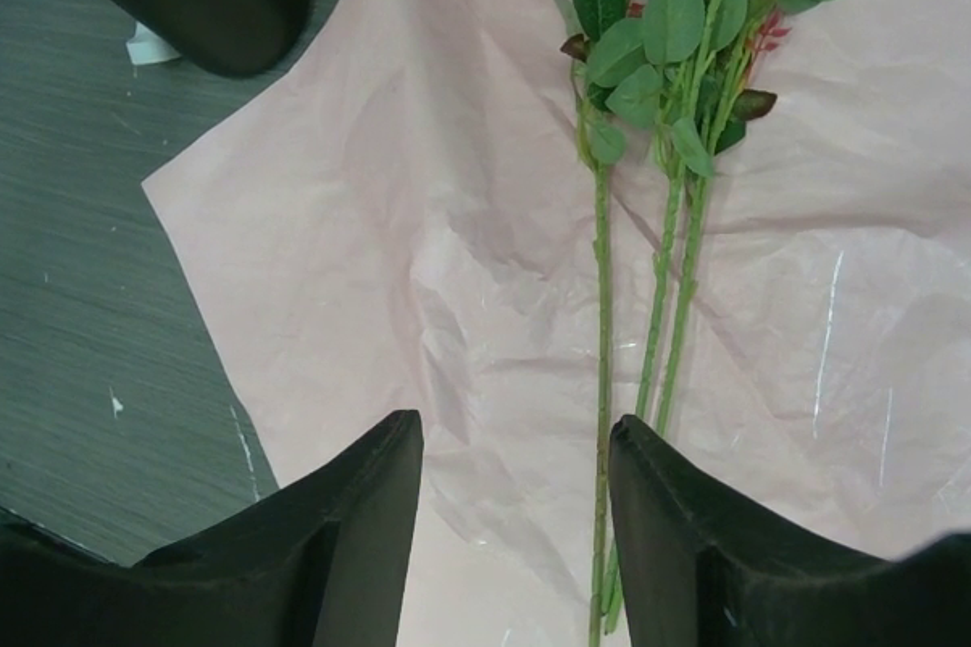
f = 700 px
Seen from the camera, to align the gripper with the long stem at (600, 171), should I move the gripper right or left?
right
Which direction, right or left, would you tug the paper at (952, 362) to get it nearer the middle of the image?
left
